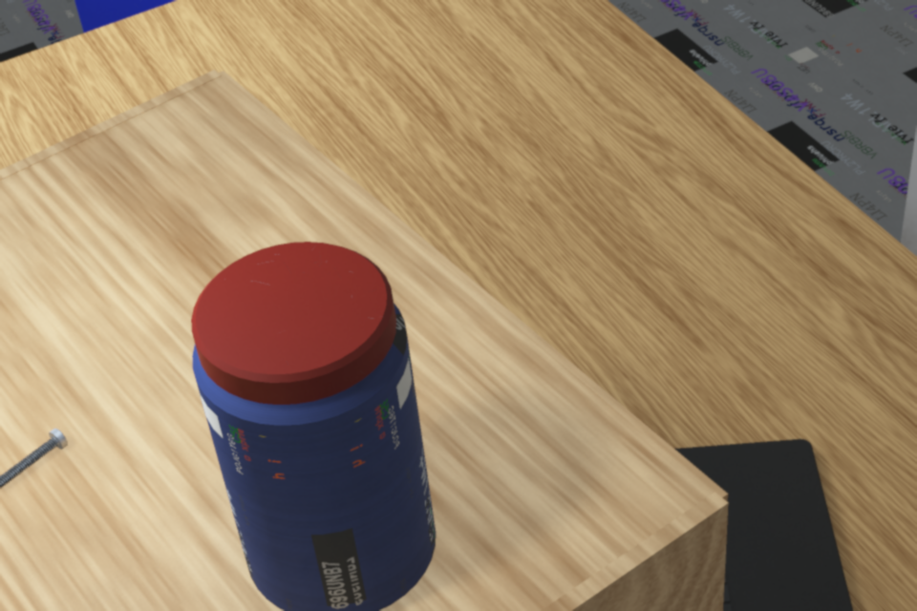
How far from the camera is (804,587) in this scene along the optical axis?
4.407ft

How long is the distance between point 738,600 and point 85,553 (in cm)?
77.5

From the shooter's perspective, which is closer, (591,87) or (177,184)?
(177,184)

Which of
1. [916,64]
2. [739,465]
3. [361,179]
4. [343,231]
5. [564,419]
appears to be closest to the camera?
[564,419]

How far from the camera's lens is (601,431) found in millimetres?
709

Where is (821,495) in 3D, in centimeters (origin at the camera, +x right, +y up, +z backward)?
(31.5, -16.5, -141.1)

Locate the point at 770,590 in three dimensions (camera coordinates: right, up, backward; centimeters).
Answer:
(25.7, -23.5, -134.4)

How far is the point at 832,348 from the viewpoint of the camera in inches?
61.19

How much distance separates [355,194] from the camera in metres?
0.84

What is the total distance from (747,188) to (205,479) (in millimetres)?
1128

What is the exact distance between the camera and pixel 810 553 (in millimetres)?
1368

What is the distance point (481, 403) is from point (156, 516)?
0.15 metres

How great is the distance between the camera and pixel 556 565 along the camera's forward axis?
658mm

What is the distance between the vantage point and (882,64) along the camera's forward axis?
334.8 cm

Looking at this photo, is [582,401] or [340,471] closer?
[340,471]

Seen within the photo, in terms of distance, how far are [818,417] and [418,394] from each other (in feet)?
2.75

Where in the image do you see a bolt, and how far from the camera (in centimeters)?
(34, 456), 71.7 centimeters

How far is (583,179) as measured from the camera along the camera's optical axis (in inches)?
69.63
